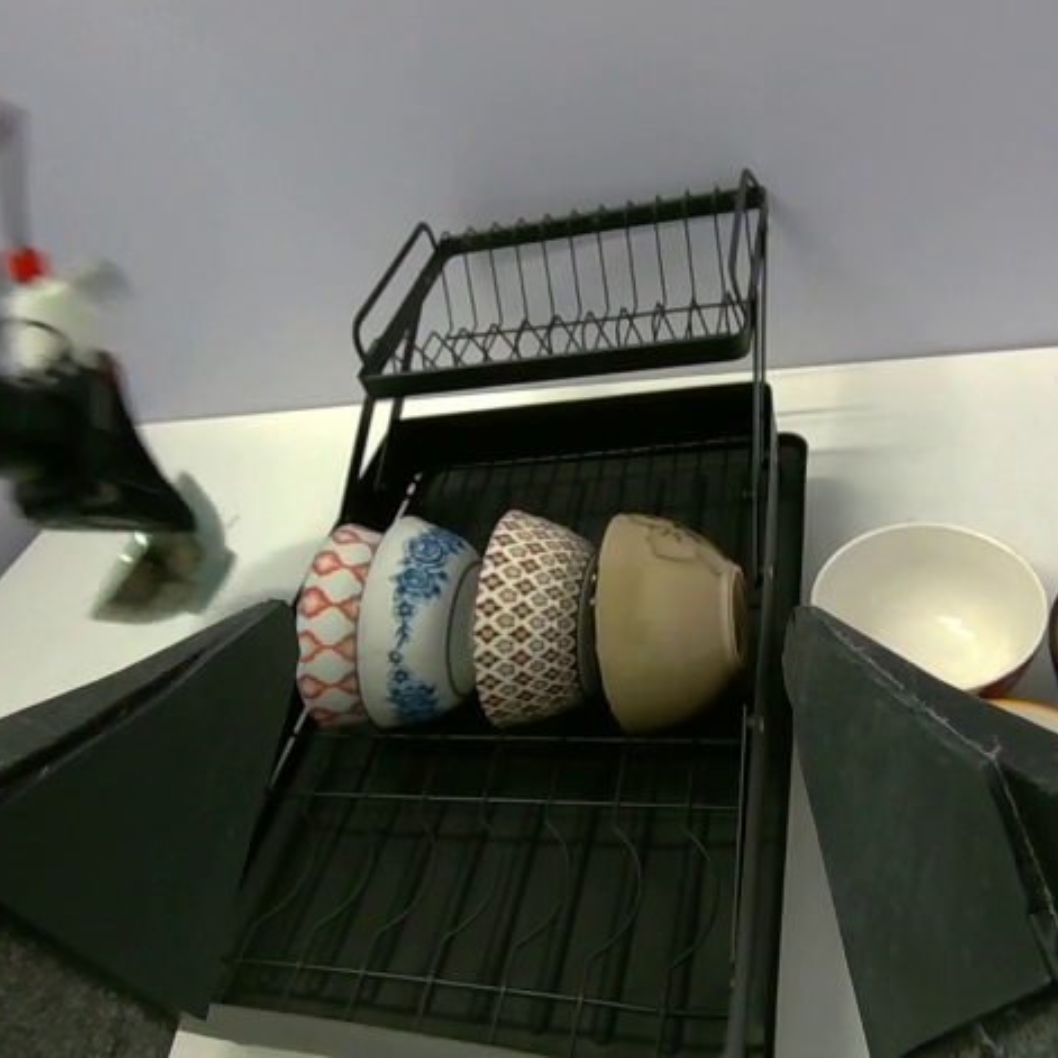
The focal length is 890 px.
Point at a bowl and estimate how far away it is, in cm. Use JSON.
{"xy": [944, 596], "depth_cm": 49.8}
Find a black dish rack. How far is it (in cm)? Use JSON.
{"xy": [555, 888], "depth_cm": 43.8}
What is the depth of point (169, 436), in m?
0.97
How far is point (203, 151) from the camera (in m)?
0.74
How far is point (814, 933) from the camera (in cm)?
41.6
